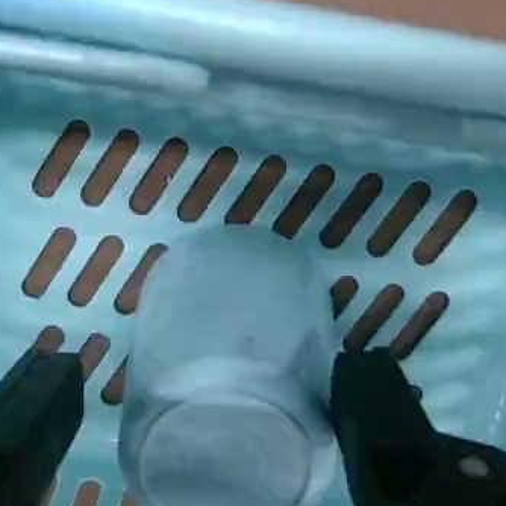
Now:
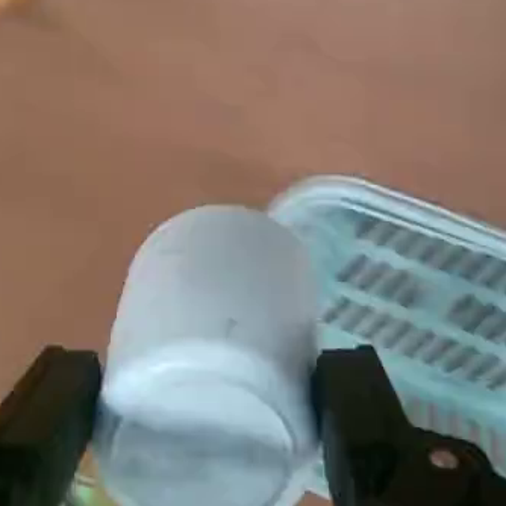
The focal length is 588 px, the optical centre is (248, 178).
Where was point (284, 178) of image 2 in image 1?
out of view
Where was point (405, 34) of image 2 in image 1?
out of view
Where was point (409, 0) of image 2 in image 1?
out of view
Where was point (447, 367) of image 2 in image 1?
hidden
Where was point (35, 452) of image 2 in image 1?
on the gripper
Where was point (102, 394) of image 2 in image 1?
on the gripper
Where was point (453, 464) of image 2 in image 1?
on the gripper
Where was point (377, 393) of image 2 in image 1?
on the gripper
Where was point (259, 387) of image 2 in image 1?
moved
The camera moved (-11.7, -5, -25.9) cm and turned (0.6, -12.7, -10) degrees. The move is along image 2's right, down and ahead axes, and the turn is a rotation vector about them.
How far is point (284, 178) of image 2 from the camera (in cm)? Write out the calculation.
In image 1: out of view, so can't triangulate
Depth ≈ 49.7 cm
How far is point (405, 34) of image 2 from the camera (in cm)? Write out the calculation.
In image 1: out of view, so can't triangulate
Depth ≈ 45.2 cm
